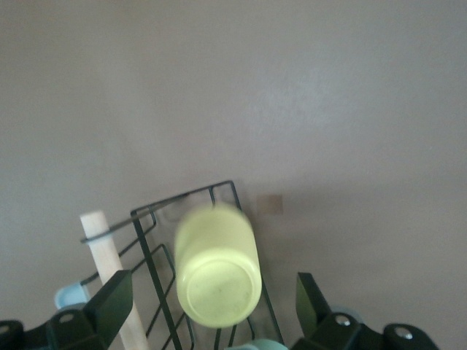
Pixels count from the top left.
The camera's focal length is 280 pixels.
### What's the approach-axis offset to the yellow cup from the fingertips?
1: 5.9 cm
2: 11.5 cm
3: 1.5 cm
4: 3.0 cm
4: 3.0 cm

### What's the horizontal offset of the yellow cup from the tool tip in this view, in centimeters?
0.2 cm to the left.

